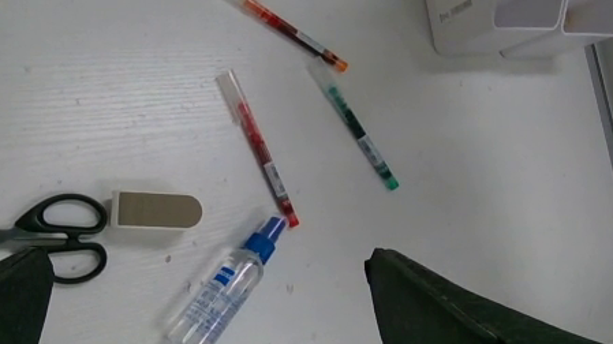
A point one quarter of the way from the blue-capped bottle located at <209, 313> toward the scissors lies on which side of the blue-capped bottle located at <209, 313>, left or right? left
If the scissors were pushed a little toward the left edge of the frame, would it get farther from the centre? yes
